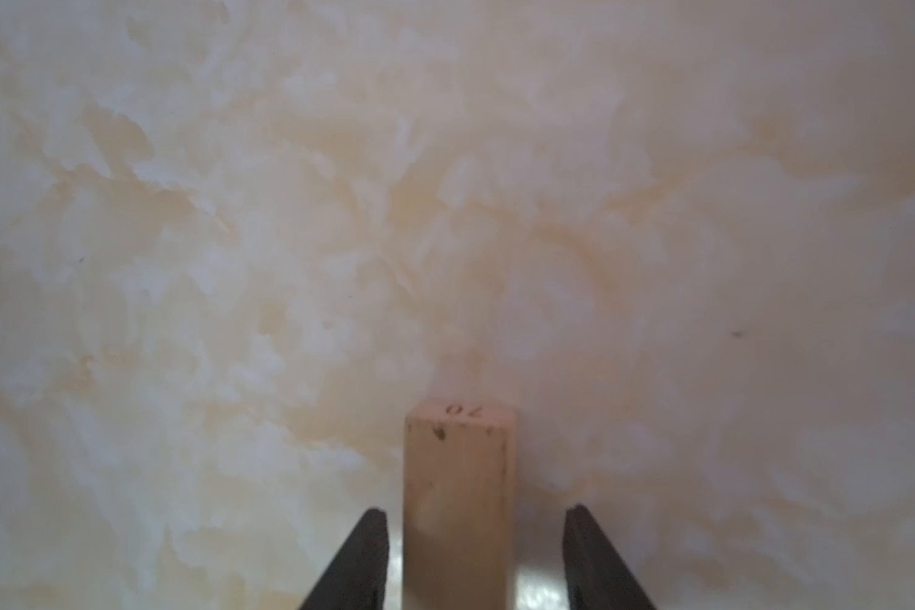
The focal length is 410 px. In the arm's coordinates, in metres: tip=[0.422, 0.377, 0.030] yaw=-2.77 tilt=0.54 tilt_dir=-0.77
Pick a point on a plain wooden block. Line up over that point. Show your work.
Plain wooden block: at (459, 435)
Spot straight below the gripper: (471, 532)
Gap right in the image ≈ -0.001 m
Gap up in the image ≈ 0.022 m
Image right, in the arm's axes = (cos(yaw), sin(yaw)) = (cos(-2.77), sin(-2.77)) = (-0.932, -0.363)
Image up, in the arm's axes = (-sin(yaw), cos(yaw)) = (0.363, -0.932)
Move = gap right × image right + gap up × image up = -0.001 × (-0.932, -0.363) + 0.022 × (0.363, -0.932) = (0.009, -0.020) m
Target = tip + move = (0.422, 0.377) + (0.009, -0.020) = (0.431, 0.357) m
Length of the move = √(0.009² + (-0.020)²) = 0.022 m
Already lined up (within 0.02 m)? 0.022 ≥ 0.02, so no
